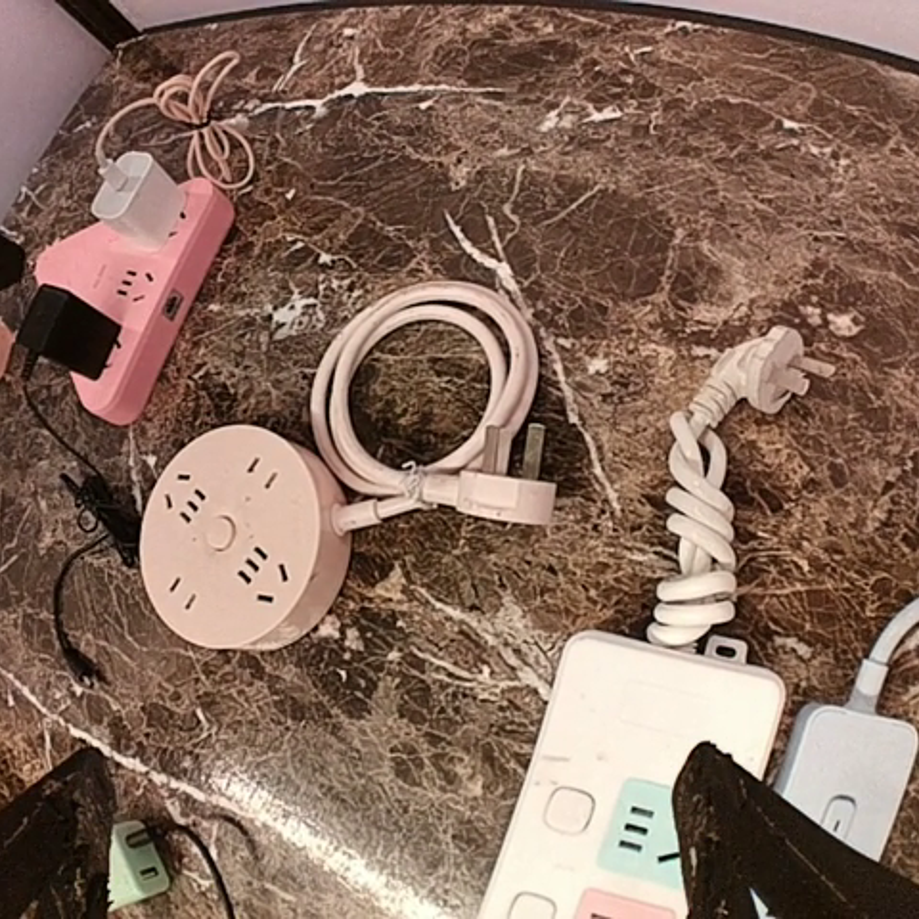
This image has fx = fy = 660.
Question: If the gripper and the white power strip were listed in the camera's left-to-right order, would the white power strip come first?
Answer: no

Question: Gripper shoves the white power strip sideways, camera view: which way does it go, right or left?
Answer: right

Question: A list sorted from nearest to farthest from the camera puts the white power strip before the white plug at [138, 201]. Is that order wrong or correct?
Answer: correct

